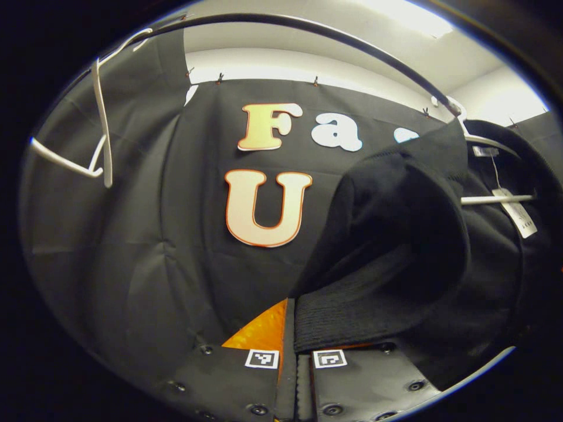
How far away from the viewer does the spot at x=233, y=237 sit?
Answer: Approx. 698 mm
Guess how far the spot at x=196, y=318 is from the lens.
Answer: Approx. 622 mm
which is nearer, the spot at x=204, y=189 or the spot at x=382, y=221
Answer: The spot at x=382, y=221
